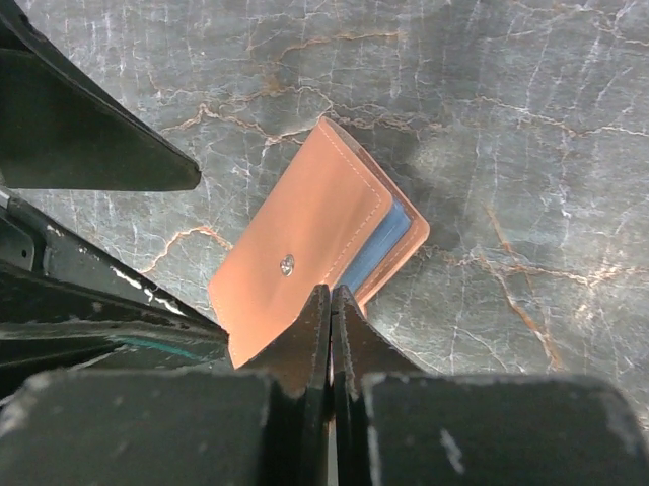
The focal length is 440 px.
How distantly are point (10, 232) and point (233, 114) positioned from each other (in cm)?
21.1

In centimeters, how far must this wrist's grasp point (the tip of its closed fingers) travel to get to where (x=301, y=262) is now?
2.8

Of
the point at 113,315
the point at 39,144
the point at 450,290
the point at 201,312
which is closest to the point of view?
the point at 113,315

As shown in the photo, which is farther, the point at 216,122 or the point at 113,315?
the point at 216,122

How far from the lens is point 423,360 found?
0.20 metres

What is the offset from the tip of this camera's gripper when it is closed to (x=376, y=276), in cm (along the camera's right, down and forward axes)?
(1.8, -0.4, 1.9)

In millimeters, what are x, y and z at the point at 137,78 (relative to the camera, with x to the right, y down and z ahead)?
(-111, -98, 263)

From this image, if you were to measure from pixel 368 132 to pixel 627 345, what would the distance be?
0.14m

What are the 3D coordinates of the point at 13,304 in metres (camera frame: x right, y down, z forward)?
(-0.067, 0.013, 0.095)

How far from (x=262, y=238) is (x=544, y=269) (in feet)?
0.39

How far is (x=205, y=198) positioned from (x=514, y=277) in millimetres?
166

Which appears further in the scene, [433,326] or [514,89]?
[433,326]

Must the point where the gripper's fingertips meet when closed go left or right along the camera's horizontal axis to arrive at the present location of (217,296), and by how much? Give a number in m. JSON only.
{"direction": "left", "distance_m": 0.053}

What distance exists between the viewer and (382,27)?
19.2cm

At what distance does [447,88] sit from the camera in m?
0.18

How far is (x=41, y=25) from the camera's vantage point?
0.30 meters

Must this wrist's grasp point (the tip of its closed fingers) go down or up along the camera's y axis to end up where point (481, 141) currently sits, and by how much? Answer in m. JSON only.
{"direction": "up", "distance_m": 0.059}

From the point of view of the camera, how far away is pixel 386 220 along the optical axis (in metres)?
0.15

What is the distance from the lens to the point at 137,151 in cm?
17.9

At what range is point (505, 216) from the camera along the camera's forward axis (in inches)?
6.98

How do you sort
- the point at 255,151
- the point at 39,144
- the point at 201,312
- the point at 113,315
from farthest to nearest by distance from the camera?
the point at 201,312 → the point at 255,151 → the point at 39,144 → the point at 113,315

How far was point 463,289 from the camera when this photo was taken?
18.8 cm

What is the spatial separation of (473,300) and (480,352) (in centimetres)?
2.4

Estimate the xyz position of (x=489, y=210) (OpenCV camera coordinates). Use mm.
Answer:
(69, -14, 180)

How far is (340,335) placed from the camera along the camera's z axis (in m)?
0.10

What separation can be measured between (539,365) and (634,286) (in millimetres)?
47

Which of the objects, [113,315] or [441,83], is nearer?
[113,315]
